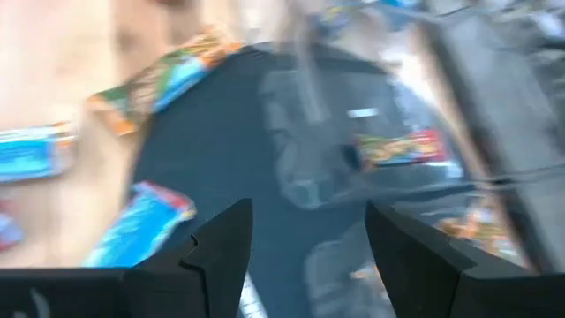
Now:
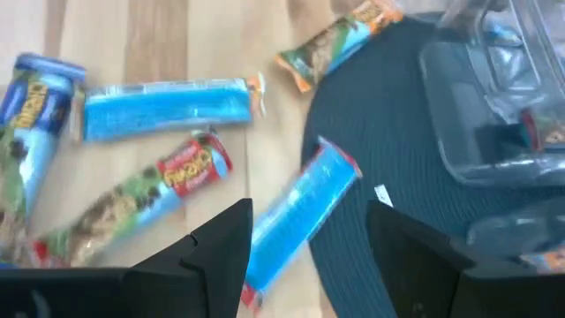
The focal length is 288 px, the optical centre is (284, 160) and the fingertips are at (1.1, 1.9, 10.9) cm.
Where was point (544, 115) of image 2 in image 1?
[372, 136]
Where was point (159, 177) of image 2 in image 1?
out of view
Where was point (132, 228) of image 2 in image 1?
out of view
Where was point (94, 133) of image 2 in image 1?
out of view
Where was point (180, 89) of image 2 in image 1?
out of view
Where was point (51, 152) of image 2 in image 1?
out of view
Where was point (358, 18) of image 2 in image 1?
[191, 53]
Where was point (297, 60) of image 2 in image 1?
[118, 100]
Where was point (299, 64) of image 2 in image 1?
[120, 105]
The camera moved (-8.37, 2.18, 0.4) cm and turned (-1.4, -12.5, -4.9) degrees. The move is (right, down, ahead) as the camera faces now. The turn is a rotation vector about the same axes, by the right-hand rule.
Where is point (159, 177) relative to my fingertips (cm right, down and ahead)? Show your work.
In image 1: out of view, so can't triangulate
Estimated depth: about 17.9 cm
Right of the camera = (x - centre x) * depth / focal length = (159 - 284) * 17.9 / 288 = -7.8 cm
Down from the camera = (y - centre y) * depth / focal length = (177 - 160) * 17.9 / 288 = 1.1 cm
Offset = (right, down, depth) - fingertips = (-7.8, 1.1, 17.9) - (1.1, 1.9, 10.9) = (-8.9, -0.8, 7.0) cm
If I closed now, would that point be between the fingertips? no
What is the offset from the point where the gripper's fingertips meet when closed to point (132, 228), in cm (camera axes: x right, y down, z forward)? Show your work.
In image 1: out of view, so can't triangulate
Estimated depth: about 16.9 cm
Right of the camera = (x - centre x) * depth / focal length = (132 - 284) * 16.9 / 288 = -8.9 cm
Down from the camera = (y - centre y) * depth / focal length = (228 - 160) * 16.9 / 288 = 4.0 cm
Offset = (right, down, depth) - fingertips = (-8.9, 4.0, 16.9) - (1.1, 1.9, 10.9) = (-10.0, 2.1, 6.0) cm
If I closed now, would that point be between the fingertips? no
